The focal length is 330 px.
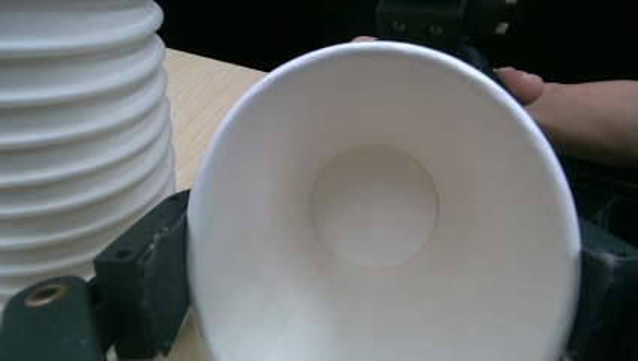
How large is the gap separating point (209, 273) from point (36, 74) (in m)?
0.067

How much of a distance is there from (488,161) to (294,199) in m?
0.059

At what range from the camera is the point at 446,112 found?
7.9 cm

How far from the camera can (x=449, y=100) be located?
0.245 feet

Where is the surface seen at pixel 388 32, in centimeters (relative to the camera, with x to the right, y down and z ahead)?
(3.5, -7.4, 16.3)

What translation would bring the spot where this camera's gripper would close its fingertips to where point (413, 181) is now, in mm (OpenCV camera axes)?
(23, -7, 0)

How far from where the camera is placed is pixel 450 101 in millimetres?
75

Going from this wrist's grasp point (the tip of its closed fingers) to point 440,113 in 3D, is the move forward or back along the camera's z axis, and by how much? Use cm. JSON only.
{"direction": "back", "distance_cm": 3.3}

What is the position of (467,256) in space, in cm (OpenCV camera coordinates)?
(4.2, 2.2, 9.3)

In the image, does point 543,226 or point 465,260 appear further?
point 465,260

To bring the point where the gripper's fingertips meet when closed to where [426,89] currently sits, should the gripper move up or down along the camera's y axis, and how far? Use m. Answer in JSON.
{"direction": "up", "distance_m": 0.029}

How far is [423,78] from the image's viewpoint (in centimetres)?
7.2

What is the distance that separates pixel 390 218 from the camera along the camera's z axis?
0.388 feet

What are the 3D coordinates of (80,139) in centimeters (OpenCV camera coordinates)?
(-7.1, -1.2, 9.6)

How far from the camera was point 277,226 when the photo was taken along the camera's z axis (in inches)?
4.00

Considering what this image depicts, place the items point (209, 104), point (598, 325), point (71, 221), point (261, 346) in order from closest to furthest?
point (598, 325) < point (261, 346) < point (71, 221) < point (209, 104)

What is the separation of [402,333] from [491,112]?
0.063 m

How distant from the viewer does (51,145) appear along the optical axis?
0.300 ft

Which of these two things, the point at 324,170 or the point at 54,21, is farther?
the point at 324,170

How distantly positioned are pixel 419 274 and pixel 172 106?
1.261ft

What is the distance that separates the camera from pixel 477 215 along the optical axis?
0.090 meters

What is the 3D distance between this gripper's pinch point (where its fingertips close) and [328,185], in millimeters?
11

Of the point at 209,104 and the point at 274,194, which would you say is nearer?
the point at 274,194

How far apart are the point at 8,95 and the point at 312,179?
0.279ft

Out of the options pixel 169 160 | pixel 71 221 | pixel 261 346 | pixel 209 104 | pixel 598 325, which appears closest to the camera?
pixel 598 325

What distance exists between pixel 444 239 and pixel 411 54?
0.062 m

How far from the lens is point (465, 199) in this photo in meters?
0.093
